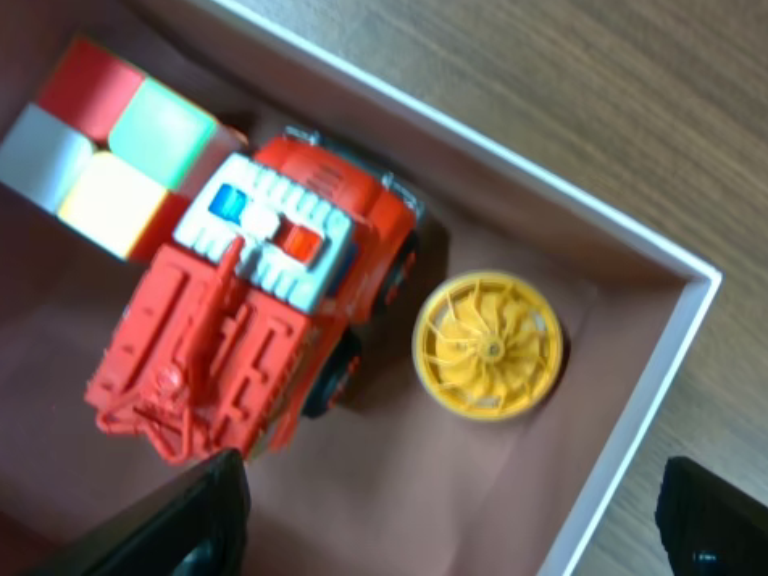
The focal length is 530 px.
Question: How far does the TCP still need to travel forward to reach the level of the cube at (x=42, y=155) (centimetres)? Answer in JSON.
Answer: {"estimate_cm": 7.6}

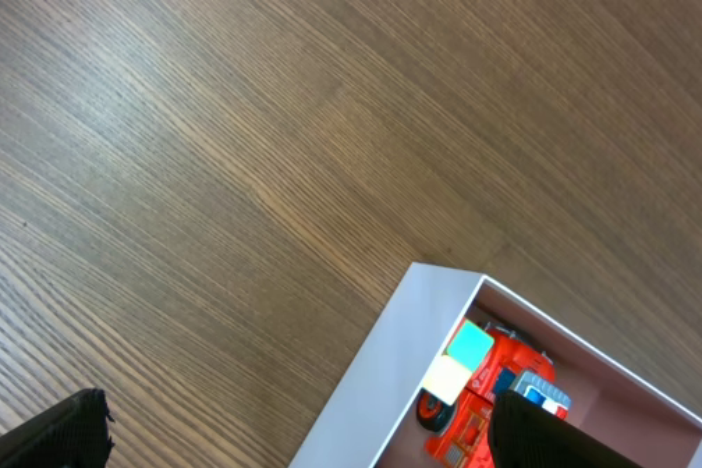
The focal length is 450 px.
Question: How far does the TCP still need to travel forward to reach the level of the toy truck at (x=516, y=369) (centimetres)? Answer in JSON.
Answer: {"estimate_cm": 16.1}

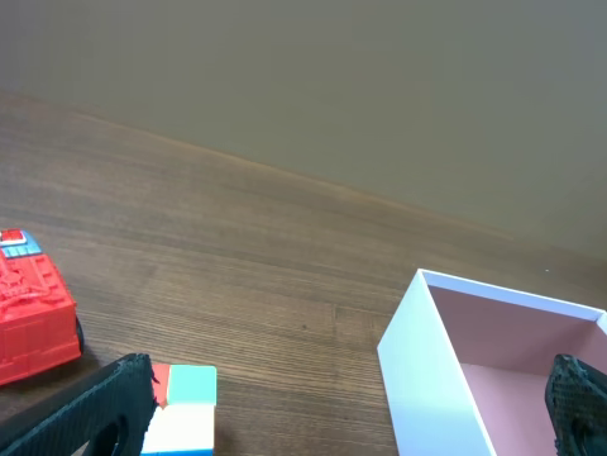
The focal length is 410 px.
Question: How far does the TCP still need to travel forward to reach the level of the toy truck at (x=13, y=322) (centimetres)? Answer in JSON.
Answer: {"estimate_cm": 8.7}

